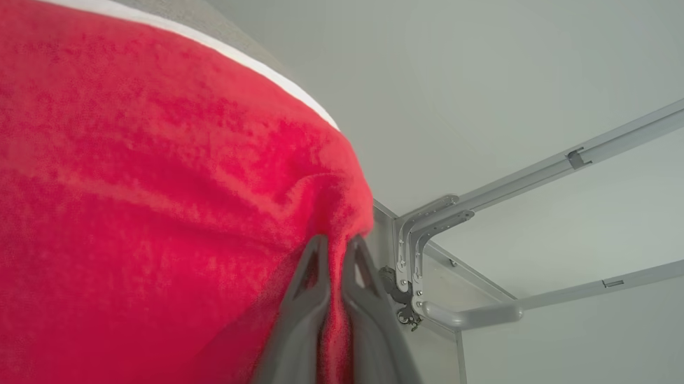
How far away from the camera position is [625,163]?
681 millimetres

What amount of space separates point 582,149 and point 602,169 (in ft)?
0.25

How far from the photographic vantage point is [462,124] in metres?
0.66

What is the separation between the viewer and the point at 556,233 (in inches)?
33.95

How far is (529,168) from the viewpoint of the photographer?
28.40 inches

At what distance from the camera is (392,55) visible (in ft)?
1.85

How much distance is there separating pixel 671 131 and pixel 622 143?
0.07 m

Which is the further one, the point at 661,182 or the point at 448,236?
the point at 448,236

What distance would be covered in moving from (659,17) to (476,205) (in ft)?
1.41

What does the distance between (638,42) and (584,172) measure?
265mm

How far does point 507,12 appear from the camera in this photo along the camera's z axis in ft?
1.66

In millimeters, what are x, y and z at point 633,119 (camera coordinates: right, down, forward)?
(517, -129, 624)

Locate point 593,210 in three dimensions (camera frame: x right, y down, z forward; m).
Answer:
(0.563, 0.042, 0.784)

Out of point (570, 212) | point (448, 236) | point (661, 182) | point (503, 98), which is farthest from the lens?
point (448, 236)

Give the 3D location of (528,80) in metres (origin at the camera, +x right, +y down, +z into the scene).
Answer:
(0.306, -0.183, 0.583)

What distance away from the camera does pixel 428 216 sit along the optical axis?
0.83m

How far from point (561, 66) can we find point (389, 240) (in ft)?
1.60

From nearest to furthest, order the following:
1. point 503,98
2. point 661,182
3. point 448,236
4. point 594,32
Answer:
1. point 594,32
2. point 503,98
3. point 661,182
4. point 448,236

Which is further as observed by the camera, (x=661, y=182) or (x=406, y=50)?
(x=661, y=182)

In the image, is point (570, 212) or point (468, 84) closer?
point (468, 84)

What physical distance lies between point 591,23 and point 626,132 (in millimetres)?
244

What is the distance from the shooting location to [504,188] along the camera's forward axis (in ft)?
2.48

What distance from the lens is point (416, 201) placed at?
0.83 metres
